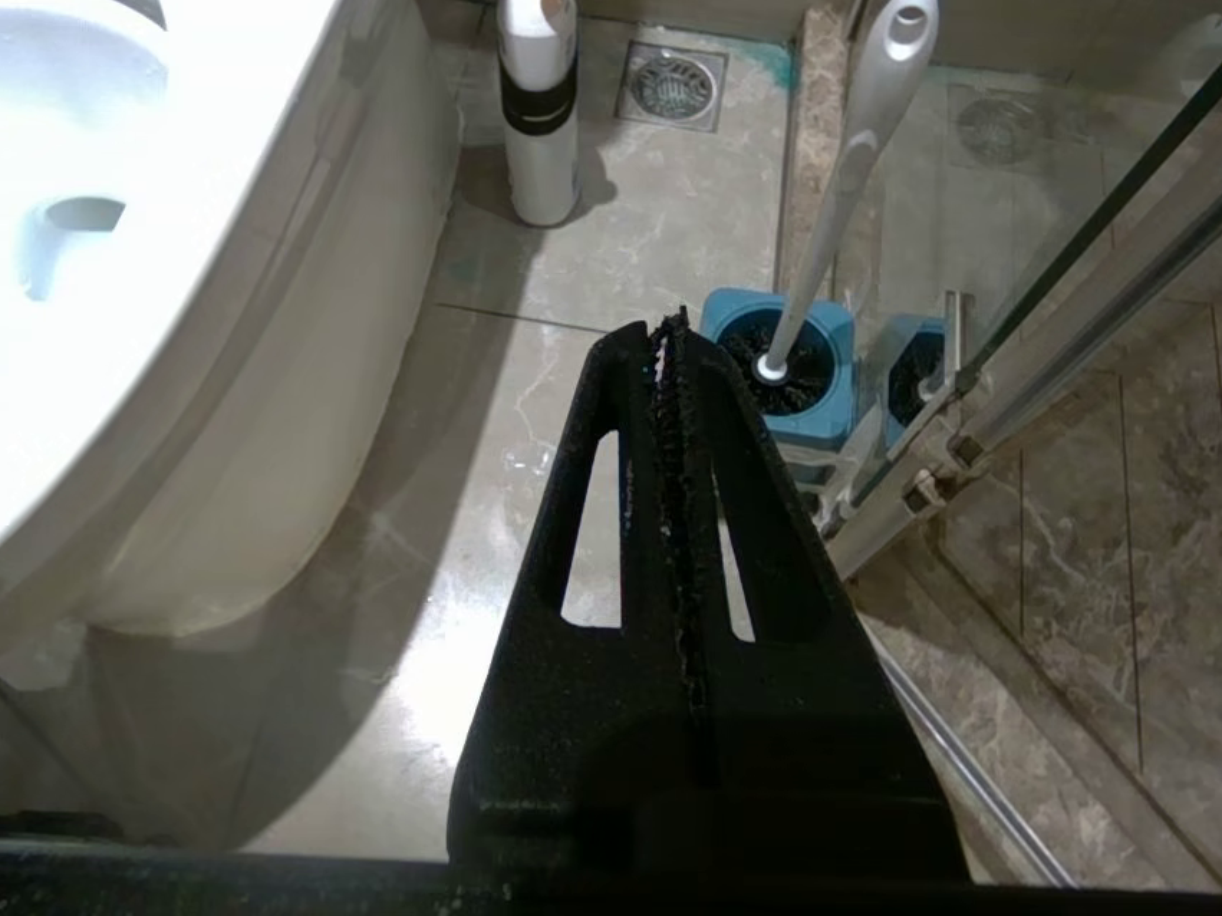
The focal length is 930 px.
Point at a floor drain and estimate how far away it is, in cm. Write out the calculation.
Position in the image: (671, 78)
Opposite edges: (625, 79), (718, 93)
Size in pixels = sqrt((718 - 625)**2 + (93 - 79)**2) = 94 px
True size ~ 9.2 cm
Distance = focal length * true size / size in pixels = 930 * 9.2 / 94 = 91.0 cm
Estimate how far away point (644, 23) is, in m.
0.923
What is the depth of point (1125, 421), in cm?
73.3
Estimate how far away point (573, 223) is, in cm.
83.2
